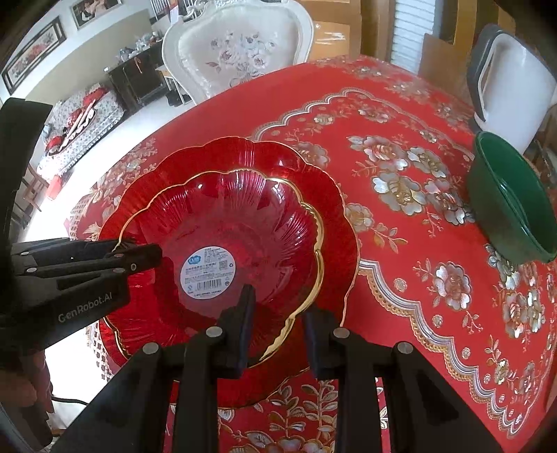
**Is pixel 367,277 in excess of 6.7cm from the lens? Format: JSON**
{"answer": true}

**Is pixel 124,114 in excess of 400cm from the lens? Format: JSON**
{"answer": false}

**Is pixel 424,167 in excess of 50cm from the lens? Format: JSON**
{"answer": false}

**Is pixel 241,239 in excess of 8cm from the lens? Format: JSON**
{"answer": true}

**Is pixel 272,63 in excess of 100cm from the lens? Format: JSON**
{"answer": false}

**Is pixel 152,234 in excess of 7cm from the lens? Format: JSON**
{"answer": true}

